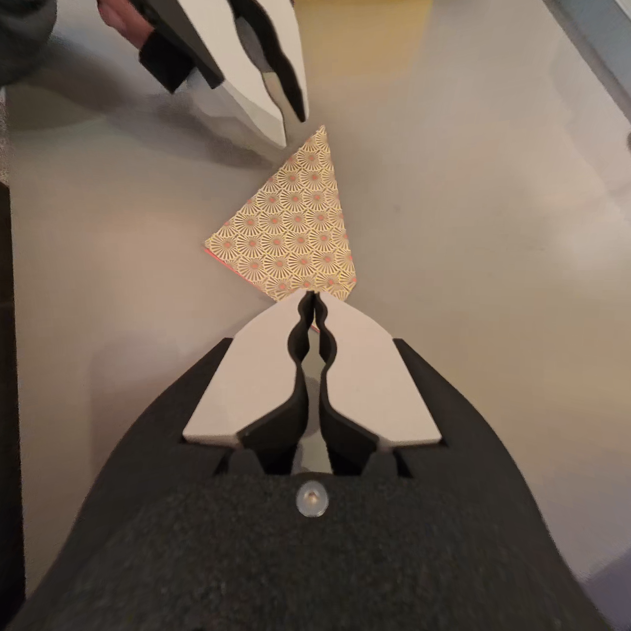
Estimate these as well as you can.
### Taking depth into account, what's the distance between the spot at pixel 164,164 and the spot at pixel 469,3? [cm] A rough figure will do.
Roughly 41 centimetres.

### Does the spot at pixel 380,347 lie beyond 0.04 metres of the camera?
Yes.

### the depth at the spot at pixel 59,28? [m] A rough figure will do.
0.23 metres, roughly.

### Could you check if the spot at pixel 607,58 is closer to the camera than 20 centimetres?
No.

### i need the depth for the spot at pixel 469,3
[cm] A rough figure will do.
About 31 centimetres from the camera.

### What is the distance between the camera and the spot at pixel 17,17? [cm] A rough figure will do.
That's 18 centimetres.

